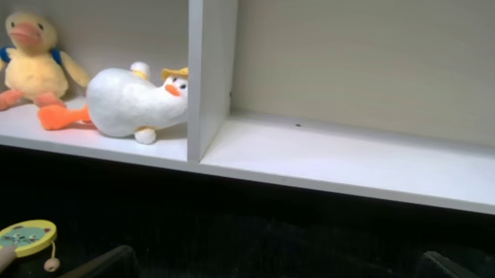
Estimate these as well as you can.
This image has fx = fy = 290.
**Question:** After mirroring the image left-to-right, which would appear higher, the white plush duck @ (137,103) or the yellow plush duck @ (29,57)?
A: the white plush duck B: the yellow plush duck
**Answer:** B

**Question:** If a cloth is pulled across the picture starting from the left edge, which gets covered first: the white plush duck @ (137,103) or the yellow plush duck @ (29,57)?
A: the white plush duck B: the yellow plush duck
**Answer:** B

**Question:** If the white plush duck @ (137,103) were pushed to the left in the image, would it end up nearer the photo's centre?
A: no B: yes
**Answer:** A

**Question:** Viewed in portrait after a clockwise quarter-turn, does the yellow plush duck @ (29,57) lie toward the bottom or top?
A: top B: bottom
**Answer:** A

